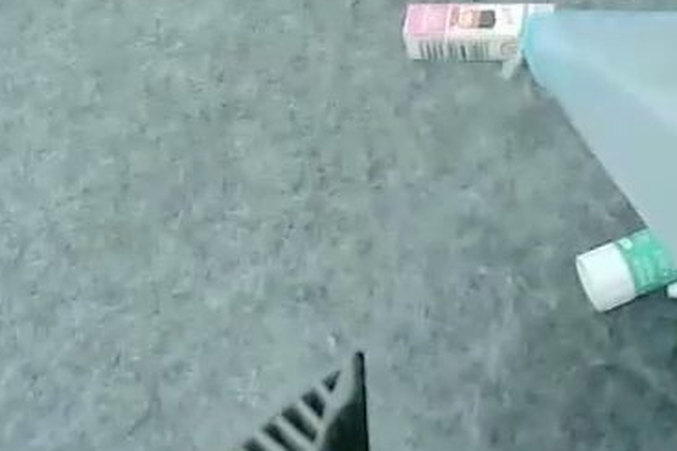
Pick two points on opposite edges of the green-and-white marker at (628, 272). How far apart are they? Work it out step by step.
Actual size: about 1.8 cm
Opposite edges: (615, 241), (638, 295)
Apparent size = sqrt((638 - 615)^2 + (295 - 241)^2) = 59 px
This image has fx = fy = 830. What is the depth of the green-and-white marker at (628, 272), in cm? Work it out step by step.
Depth = focal length * actual size / apparent size = 830 * 1.8 / 59 = 25.3 cm
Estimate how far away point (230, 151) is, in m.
0.306
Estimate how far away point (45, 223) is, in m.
0.304
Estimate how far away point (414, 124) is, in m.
0.299
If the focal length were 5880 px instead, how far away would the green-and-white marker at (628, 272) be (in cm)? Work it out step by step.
Depth = focal length * actual size / apparent size = 5880 * 1.8 / 59 = 179.4 cm
